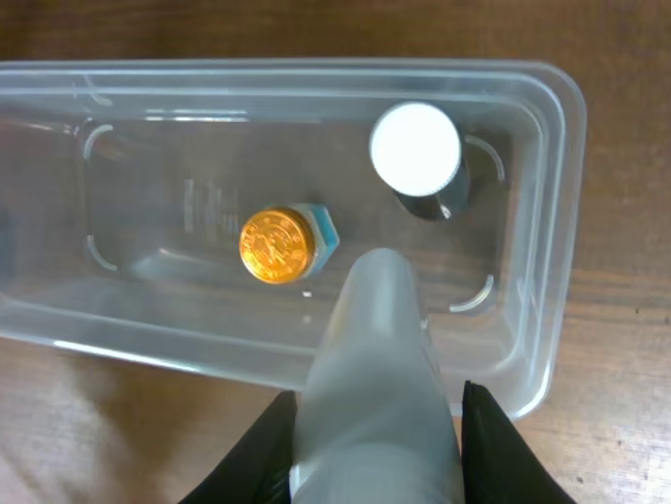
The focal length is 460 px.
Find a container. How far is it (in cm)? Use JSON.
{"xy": [105, 175], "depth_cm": 31.9}
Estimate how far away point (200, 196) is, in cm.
30.4
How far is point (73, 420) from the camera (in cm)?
35.7
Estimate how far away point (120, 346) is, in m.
0.218
